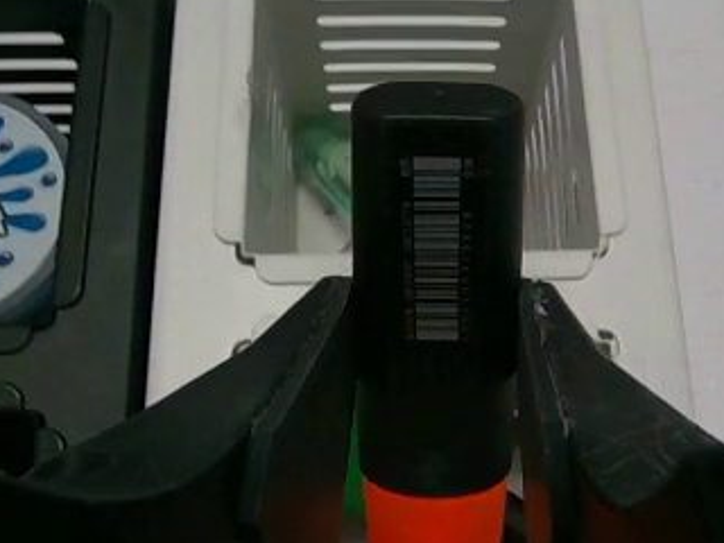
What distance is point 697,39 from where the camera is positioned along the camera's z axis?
0.339 m

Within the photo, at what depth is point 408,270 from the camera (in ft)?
0.431

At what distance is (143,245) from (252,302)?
0.084 feet

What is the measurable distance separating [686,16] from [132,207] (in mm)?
253

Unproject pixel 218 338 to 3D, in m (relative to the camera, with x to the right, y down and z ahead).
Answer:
(-0.027, 0.013, 0.179)

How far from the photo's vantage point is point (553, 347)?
11.0 centimetres

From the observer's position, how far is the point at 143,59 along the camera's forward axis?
0.645 ft

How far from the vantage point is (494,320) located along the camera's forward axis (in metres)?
0.136

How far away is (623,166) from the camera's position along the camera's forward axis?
0.612 ft

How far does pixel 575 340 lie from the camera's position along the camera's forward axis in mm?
112

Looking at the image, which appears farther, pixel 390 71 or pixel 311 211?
pixel 311 211

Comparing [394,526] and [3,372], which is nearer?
[394,526]

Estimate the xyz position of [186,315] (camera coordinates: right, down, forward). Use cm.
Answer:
(-3.4, 0.8, 18.0)

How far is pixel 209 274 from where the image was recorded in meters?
0.183

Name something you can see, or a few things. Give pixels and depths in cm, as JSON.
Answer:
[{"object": "orange-ended highlighter", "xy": [435, 243], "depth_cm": 12.9}]

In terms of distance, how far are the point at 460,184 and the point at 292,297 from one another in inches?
2.51

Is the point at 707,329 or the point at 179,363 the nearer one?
the point at 179,363

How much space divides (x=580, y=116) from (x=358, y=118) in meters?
0.087
